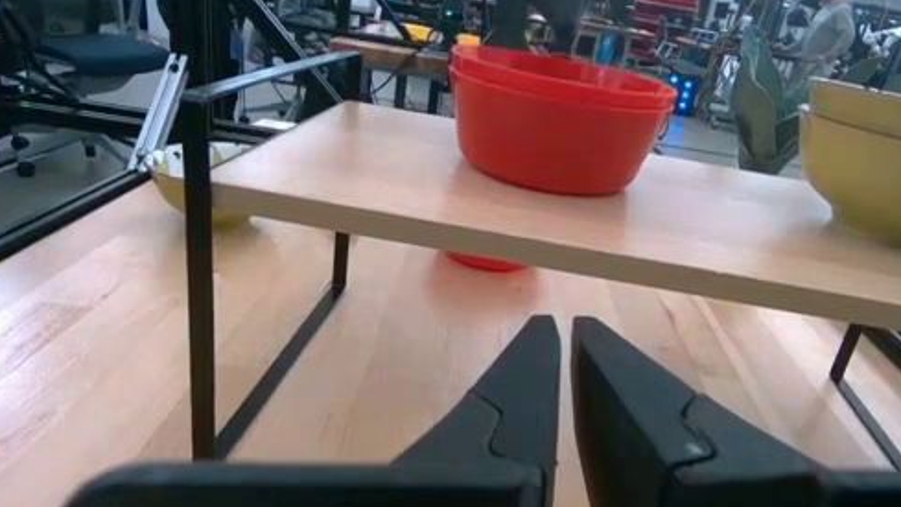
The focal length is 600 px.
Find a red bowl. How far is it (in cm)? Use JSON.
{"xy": [557, 146], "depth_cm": 28.5}
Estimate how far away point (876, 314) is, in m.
0.245
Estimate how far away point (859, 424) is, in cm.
42.5
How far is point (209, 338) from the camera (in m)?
0.269
